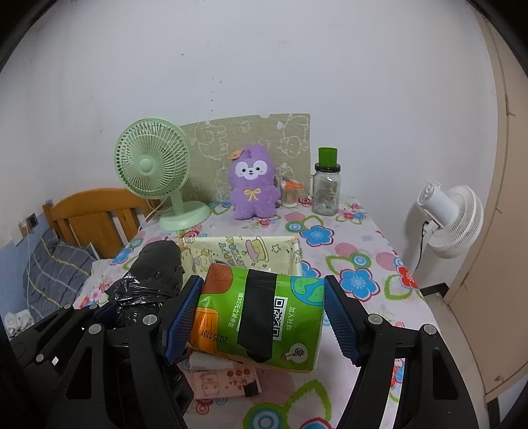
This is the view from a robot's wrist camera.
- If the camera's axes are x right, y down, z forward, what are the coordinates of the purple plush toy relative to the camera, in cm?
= (-1.8, -8.6, 54.9)
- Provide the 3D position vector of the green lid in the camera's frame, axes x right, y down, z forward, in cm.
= (16.8, -18.6, 48.4)
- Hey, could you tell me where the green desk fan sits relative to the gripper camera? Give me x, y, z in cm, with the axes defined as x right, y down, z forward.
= (-25.5, -17.4, 40.1)
